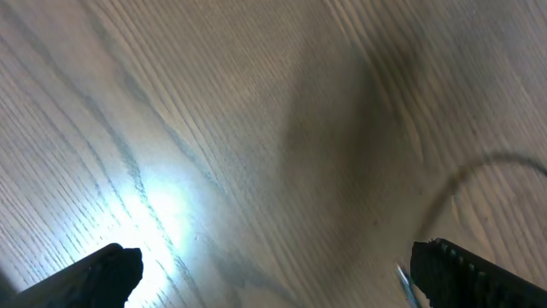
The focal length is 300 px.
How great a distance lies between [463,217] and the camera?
0.31m

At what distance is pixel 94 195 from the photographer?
0.28 m

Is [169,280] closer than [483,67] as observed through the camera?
Yes

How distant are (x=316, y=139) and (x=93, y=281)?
0.789ft

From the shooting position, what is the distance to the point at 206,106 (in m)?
0.28

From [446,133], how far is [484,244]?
125mm

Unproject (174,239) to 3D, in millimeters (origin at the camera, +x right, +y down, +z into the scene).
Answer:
(-93, 80, 283)

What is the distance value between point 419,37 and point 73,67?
0.34m

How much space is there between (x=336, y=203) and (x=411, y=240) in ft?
0.29

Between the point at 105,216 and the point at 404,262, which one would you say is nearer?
the point at 105,216

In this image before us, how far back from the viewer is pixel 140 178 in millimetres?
280

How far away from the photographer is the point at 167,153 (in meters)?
0.28

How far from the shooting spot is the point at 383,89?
30.1 centimetres

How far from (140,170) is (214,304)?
0.477 feet

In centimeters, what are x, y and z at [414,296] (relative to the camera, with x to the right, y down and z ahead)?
(14.5, 14.7, 30.5)

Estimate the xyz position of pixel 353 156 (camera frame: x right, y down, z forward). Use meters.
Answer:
(0.079, 0.003, 0.298)

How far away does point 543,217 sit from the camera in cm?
31.8

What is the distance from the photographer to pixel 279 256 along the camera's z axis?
29.2 centimetres

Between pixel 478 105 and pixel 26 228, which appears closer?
pixel 26 228

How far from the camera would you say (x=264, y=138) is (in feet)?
0.95

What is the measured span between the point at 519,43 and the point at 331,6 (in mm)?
208
